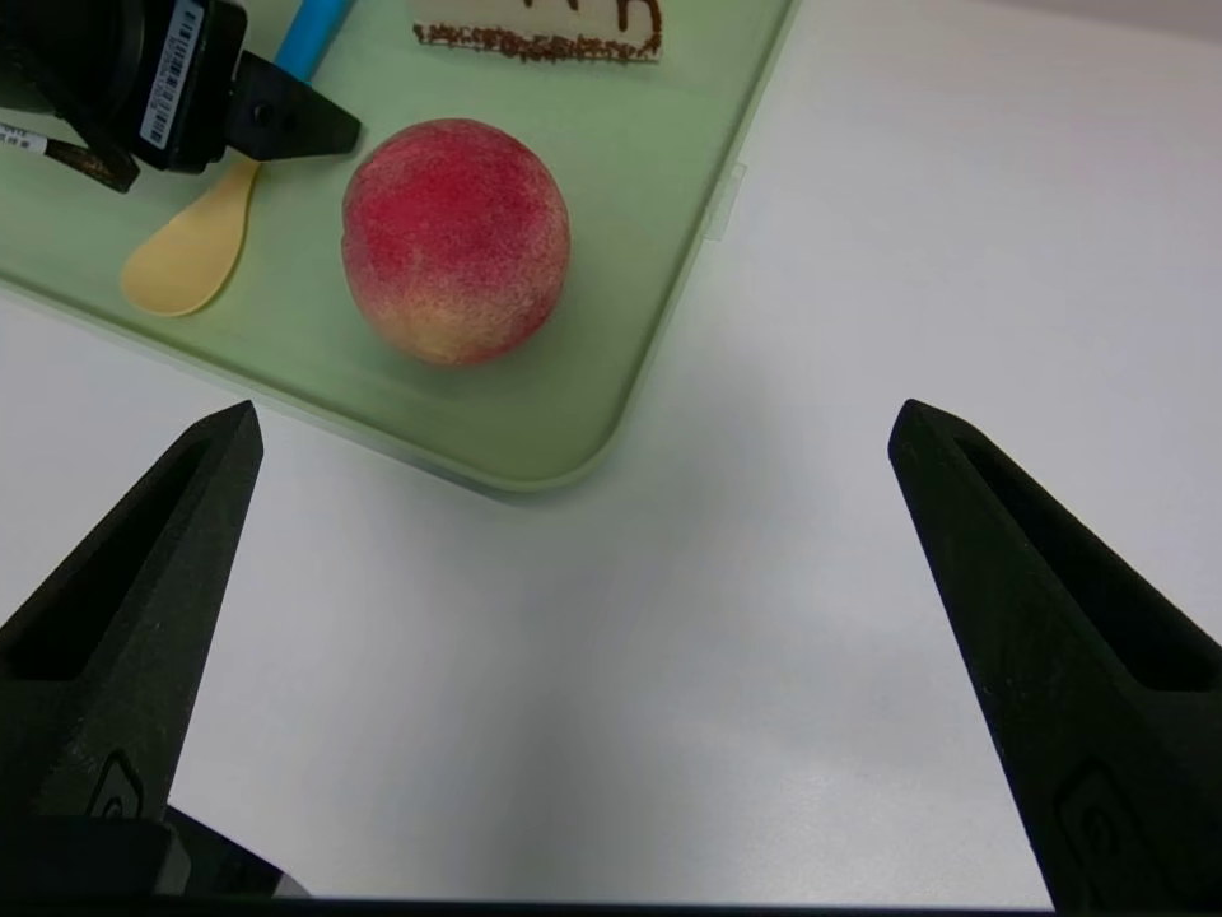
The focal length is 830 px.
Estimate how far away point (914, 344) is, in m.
0.269
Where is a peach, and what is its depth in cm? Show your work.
Location: (452, 201)
Endpoints: (455, 120), (455, 364)
Span in pixels = 364 - 120 = 244 px
Physical span ≈ 7.1 cm
Depth = focal length * physical span / span in pixels = 830 * 7.1 / 244 = 24.2 cm
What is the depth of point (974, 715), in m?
0.243
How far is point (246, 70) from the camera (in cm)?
27.8
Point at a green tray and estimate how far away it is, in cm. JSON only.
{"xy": [633, 129], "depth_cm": 30.1}
